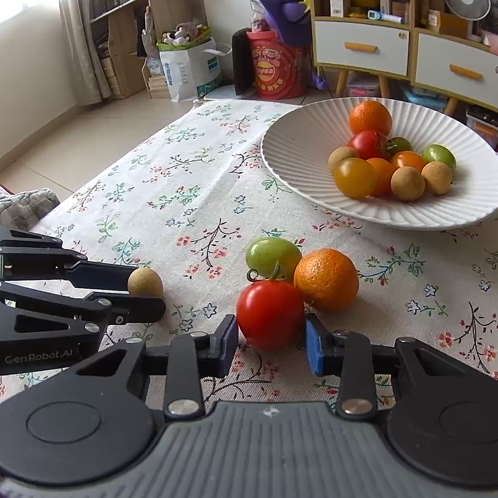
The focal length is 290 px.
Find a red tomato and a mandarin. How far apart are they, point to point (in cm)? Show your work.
Red tomato: at (271, 313), depth ≈ 14.2 cm
Mandarin: at (326, 276), depth ≈ 14.9 cm
Offset across the image ≈ 3.3 cm
Depth offset = 14.9 − 14.2 = 0.7 cm
Total distance = √(offset across the image² + depth offset²) = √(3.3² + 0.7²) = 3.4 cm
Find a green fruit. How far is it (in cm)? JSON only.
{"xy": [433, 153], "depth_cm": 20.3}
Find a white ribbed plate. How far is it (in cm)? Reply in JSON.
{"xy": [297, 145], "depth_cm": 24.3}
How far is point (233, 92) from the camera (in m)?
1.308
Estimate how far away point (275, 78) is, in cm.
113.7
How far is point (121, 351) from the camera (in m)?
0.079
